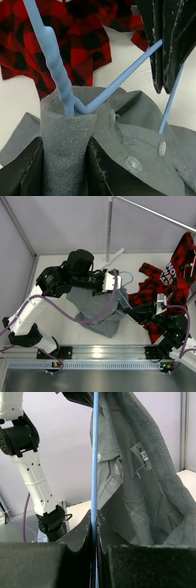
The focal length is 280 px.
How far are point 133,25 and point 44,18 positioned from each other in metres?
0.174

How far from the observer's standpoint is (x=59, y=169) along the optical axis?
0.123 metres

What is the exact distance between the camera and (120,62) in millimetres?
572

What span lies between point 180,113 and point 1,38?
16.09 inches

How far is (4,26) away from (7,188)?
58.9cm

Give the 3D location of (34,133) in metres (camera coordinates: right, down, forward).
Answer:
(-0.134, 0.076, 0.586)

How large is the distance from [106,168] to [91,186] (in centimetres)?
1.7

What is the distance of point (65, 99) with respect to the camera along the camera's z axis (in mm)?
121

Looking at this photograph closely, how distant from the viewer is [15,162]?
0.343ft

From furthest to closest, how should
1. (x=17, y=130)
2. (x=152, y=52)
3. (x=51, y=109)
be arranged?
(x=17, y=130), (x=152, y=52), (x=51, y=109)

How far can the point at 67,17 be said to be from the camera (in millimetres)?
561

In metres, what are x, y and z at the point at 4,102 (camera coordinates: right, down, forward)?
(-0.213, 0.009, 0.629)

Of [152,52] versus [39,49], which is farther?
[39,49]

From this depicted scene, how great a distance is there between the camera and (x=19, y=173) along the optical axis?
93mm

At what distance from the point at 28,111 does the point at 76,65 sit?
15.3 cm

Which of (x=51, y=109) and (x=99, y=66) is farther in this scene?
(x=99, y=66)

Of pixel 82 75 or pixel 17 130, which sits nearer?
pixel 82 75

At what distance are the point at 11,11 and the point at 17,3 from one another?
0.108 feet

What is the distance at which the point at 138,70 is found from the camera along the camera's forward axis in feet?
1.841

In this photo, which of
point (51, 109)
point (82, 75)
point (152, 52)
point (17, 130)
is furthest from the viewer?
point (17, 130)

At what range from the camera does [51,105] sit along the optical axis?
126 mm

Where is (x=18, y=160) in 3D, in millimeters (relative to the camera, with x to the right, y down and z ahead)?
(-31, 24, 107)

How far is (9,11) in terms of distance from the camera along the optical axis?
1.911 feet
